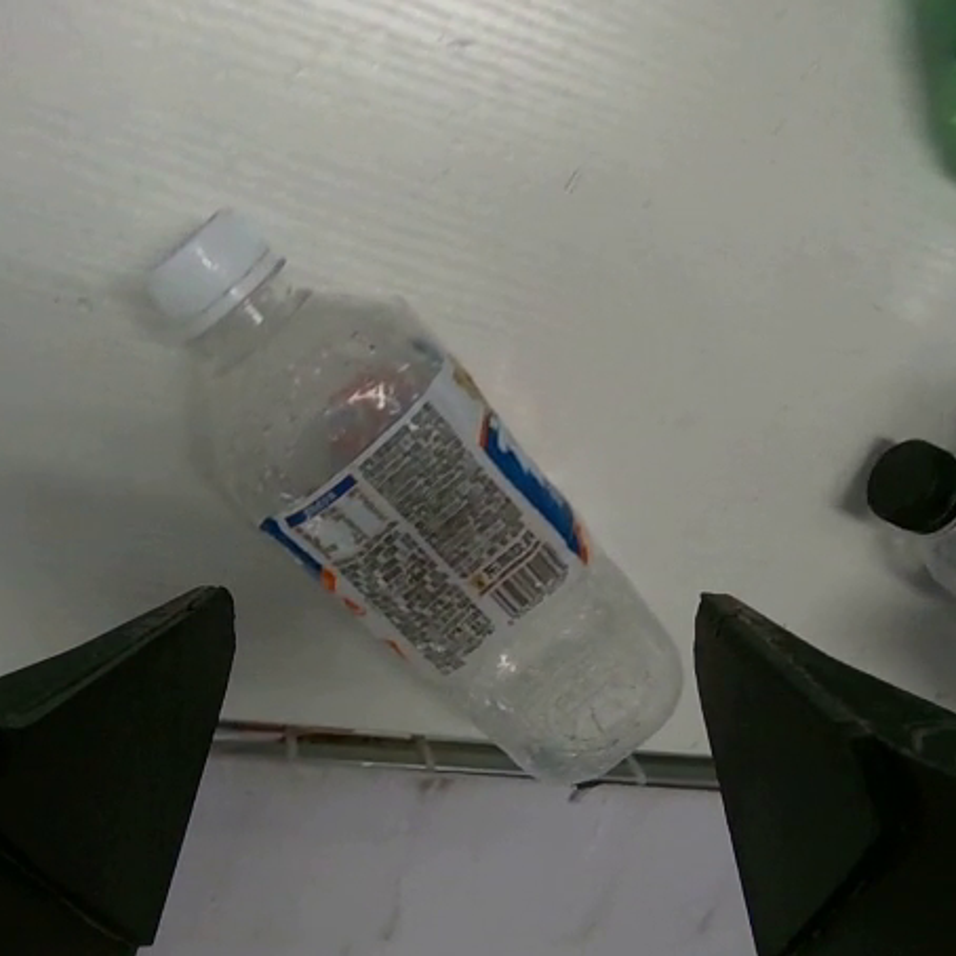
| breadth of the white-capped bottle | 63 millimetres |
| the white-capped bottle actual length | 192 millimetres |
